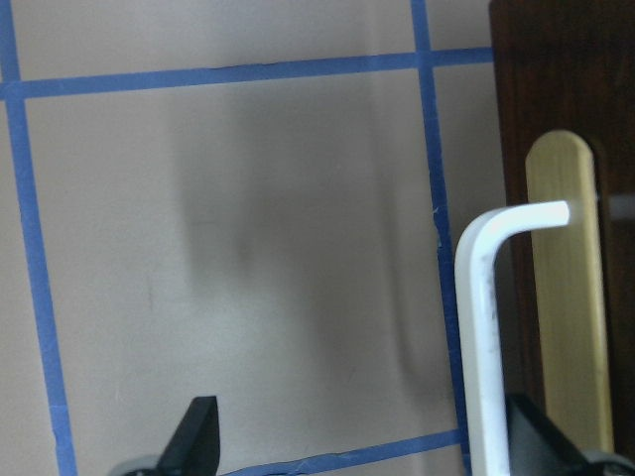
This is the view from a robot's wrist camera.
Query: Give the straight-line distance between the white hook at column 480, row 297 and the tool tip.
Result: About 0.06 m from the white hook at column 480, row 297.
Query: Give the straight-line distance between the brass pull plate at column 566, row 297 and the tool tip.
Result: About 0.09 m from the brass pull plate at column 566, row 297.
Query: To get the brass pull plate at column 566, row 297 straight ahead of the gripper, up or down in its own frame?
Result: To aim directly at the brass pull plate at column 566, row 297, the end effector must shift, in its own frame, up.
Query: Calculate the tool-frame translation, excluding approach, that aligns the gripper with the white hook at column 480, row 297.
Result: The alignment correction needed for the white hook at column 480, row 297 in the gripper's frame is 0.04 m right and 0.04 m up.
